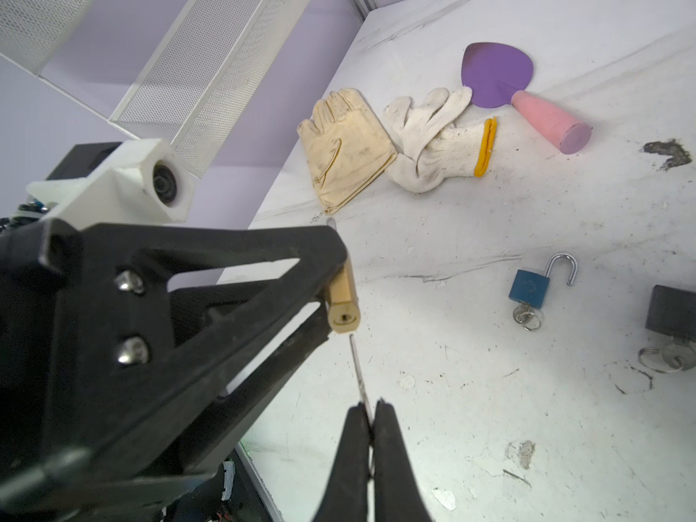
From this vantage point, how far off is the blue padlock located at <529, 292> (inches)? 9.1 in
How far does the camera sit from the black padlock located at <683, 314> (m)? 0.173 m
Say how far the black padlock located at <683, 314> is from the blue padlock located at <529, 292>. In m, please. 0.088 m
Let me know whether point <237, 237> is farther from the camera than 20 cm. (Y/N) N
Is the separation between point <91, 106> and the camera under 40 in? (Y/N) Y
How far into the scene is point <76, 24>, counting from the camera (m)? 0.315 m
